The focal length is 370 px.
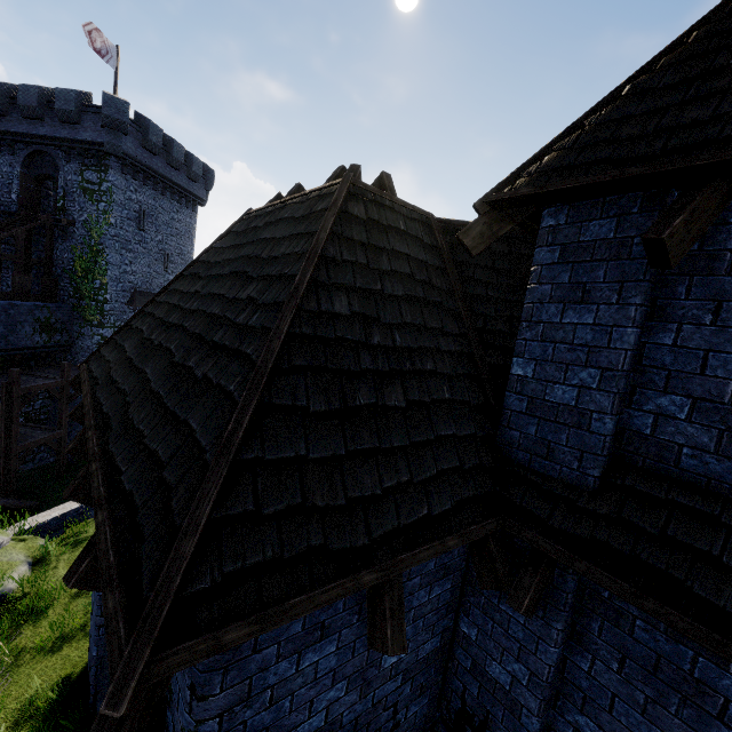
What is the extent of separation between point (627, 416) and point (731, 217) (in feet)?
5.43

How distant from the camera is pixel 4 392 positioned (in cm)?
1783

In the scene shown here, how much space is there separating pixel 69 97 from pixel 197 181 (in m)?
9.46

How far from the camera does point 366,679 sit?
3523mm

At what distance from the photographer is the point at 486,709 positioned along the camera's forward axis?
151 inches

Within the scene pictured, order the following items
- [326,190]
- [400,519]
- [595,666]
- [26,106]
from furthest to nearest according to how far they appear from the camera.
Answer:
[26,106] → [326,190] → [595,666] → [400,519]

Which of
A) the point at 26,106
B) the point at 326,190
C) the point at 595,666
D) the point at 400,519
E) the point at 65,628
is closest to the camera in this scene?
the point at 400,519

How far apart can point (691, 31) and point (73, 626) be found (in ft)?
44.9

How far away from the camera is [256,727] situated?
278 cm

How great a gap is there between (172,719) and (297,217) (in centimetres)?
479

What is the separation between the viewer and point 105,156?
76.4 feet

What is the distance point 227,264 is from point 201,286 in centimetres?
46

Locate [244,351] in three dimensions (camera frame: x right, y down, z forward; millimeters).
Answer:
(-967, -114, 2906)

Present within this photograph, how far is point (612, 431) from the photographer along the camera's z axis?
122 inches

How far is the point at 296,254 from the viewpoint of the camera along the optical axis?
11.8 feet

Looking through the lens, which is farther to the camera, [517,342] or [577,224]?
[517,342]

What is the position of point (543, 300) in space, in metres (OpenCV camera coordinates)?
(1.72, -0.63, 3.53)

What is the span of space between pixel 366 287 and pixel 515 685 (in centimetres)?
417

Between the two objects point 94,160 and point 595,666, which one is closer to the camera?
point 595,666

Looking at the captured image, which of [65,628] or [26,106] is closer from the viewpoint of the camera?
[65,628]

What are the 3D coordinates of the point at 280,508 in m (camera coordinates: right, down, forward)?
(-0.52, 0.87, 2.23)

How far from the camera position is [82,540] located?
35.3ft

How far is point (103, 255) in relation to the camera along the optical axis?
78.9 ft
